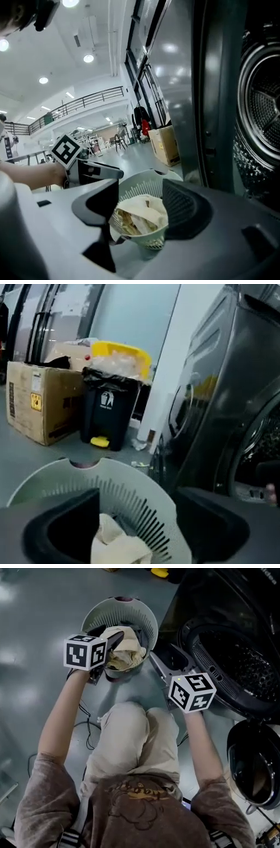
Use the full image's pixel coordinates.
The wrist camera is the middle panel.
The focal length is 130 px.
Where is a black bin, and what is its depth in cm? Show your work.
Location: (109, 410)
Opposite edges: (84, 405), (130, 417)
Span in the image = √((130 − 84)² + (417 − 405)²) = 48 px
Physical span ≈ 31.8 cm
Distance from the camera = focal length × physical span / span in the image = 130 × 31.8 / 48 = 86.1 cm
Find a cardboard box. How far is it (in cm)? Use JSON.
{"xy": [40, 401], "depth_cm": 62.2}
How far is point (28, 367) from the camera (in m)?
0.58
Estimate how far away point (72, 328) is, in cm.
127.9
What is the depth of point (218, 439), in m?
0.23
